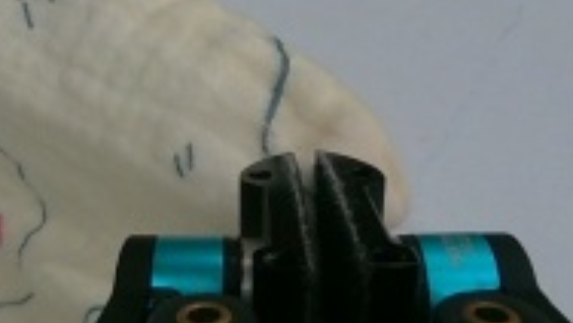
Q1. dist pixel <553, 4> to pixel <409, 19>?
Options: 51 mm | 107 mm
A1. 51 mm

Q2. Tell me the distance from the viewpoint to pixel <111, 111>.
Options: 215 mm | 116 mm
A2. 116 mm

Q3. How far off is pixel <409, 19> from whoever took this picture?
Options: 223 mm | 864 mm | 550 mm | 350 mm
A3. 223 mm

